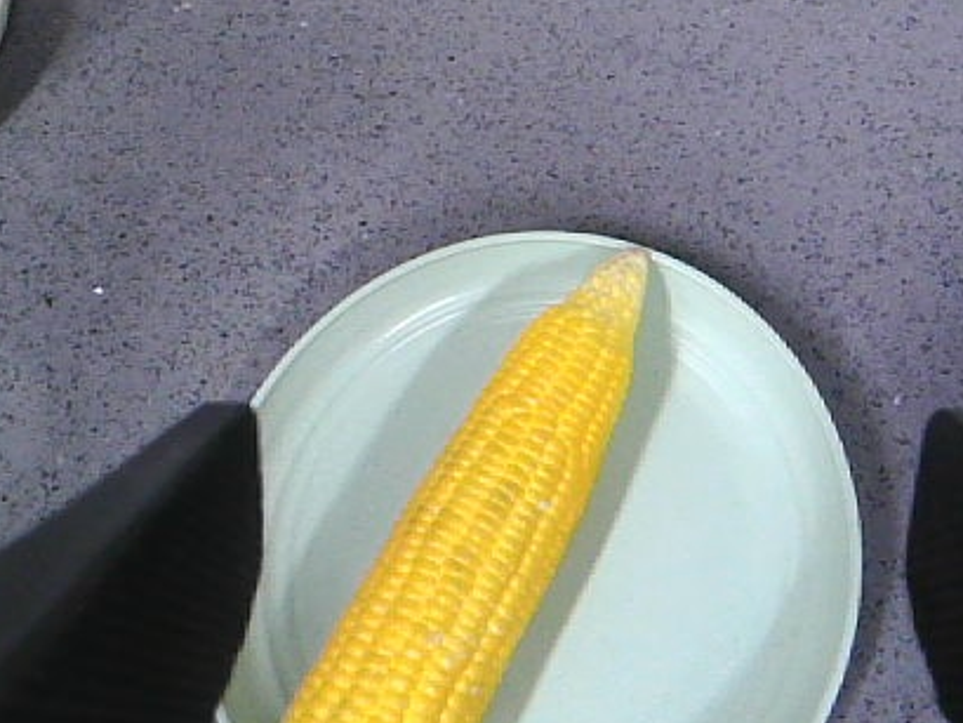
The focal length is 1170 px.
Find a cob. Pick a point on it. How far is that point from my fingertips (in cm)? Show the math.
Where the fingertips would meet: pixel (595, 491), depth ≈ 12.0 cm
Cob: pixel (394, 698), depth ≈ 30.5 cm
Ahead = object depth - fingertip depth = 30.5 - 12.0 = 18.5 cm
Right of the fingertips ≈ -5.2 cm
Down from the fingertips ≈ 9.9 cm
Distance = √(ahead² + right² + down²) = √(18.5² + (-5.2)² + 9.9²) = 21.6 cm
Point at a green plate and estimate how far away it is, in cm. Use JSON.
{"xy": [676, 672], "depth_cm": 34.4}
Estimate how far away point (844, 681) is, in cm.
34.5
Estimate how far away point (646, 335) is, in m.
0.390
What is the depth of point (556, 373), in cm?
34.8
